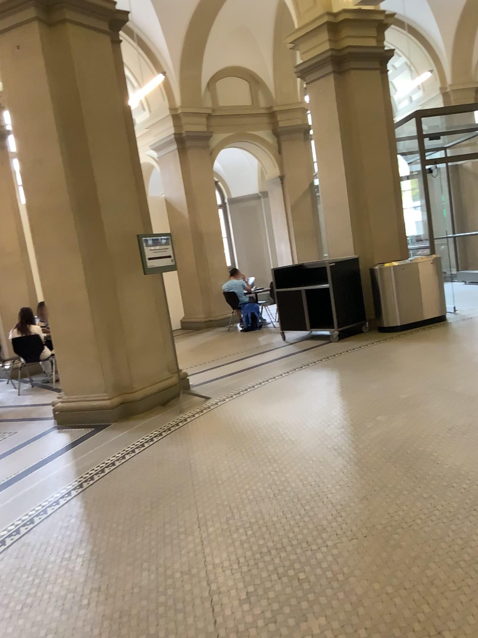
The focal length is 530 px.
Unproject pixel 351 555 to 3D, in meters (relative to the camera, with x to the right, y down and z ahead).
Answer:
(0.51, 1.10, 2.46)

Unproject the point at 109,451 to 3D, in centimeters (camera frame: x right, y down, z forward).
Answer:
(-108, 110, 439)

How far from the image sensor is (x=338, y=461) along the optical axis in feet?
11.6

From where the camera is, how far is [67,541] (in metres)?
3.04

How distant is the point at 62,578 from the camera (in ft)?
8.76

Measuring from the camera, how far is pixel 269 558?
2.55 metres

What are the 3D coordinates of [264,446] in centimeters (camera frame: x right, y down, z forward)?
(18, 98, 404)

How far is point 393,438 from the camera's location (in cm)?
375

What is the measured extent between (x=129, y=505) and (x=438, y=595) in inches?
76.1

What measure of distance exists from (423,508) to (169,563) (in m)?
1.33

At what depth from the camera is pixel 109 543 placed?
9.61 feet

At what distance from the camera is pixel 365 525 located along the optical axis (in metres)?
2.69

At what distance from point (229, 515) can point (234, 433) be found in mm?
1414

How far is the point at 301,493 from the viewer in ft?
10.4

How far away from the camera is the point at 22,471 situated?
4227mm
